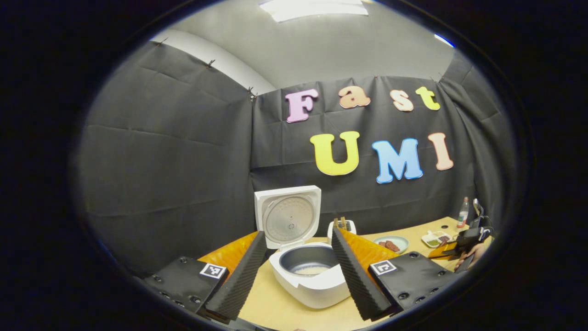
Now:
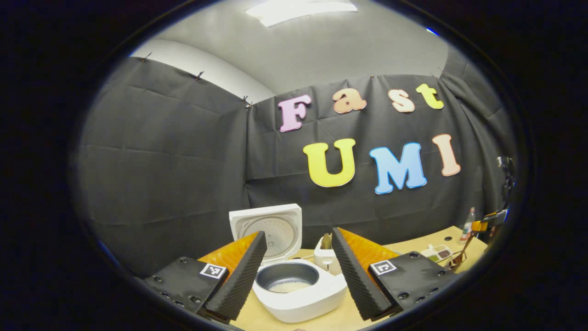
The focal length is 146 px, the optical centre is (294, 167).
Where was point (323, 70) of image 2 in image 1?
[324, 66]
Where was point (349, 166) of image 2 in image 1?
[353, 156]
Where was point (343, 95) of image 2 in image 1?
[349, 92]
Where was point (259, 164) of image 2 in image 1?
[265, 153]
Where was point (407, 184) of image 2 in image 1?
[405, 175]
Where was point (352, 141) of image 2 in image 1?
[356, 134]
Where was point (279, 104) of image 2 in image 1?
[286, 96]
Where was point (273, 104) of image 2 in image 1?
[279, 95]
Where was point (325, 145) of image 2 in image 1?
[331, 136]
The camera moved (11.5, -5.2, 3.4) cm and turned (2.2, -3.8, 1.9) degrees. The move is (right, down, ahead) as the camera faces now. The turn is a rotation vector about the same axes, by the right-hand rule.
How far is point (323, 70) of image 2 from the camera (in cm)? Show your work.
Match in image 1: (324, 66)
Lens distortion: too large to triangulate
Depth by eye ≈ 213.3 cm
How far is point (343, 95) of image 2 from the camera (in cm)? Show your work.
Match in image 1: (349, 92)
Lens distortion: too large to triangulate
Depth by eye ≈ 96.3 cm
